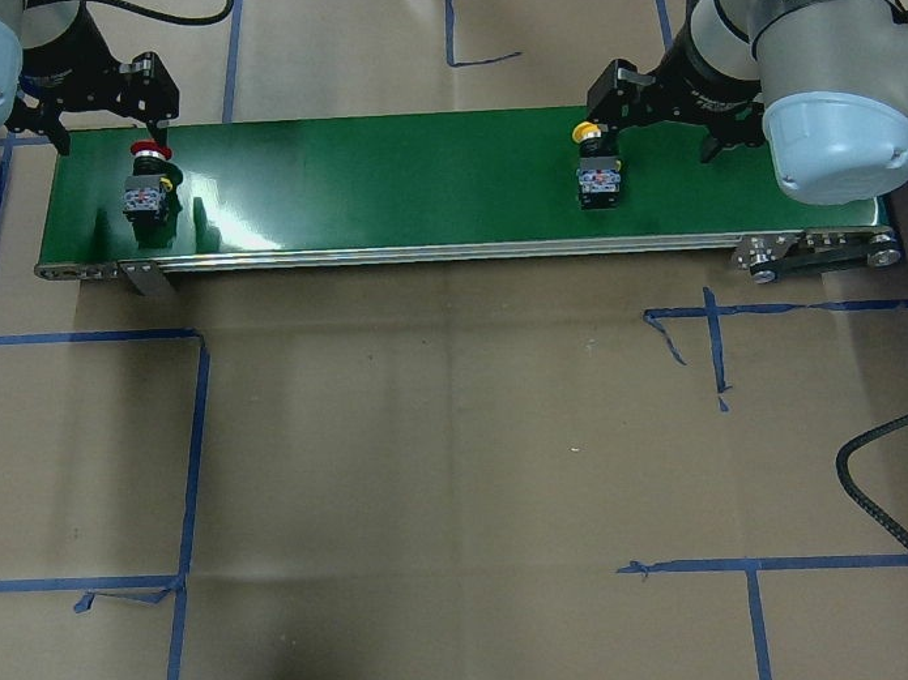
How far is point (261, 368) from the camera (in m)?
0.873
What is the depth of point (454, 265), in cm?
90.5
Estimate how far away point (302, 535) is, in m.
0.804
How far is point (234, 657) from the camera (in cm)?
77.0
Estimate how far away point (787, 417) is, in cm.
83.0
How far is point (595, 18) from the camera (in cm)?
103.3
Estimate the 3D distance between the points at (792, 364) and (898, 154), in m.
0.387
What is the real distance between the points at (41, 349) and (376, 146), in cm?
38.6
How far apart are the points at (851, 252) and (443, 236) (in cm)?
37.3
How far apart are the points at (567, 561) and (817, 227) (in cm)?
37.7
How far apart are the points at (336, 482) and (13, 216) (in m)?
0.458
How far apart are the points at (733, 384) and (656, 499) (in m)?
0.134
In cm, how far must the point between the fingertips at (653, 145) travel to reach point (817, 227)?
17.0
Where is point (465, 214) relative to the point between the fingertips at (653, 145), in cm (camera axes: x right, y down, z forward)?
-16.6, 5.5, 4.6
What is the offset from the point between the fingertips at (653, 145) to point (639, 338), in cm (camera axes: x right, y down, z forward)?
0.0, 17.2, 5.7
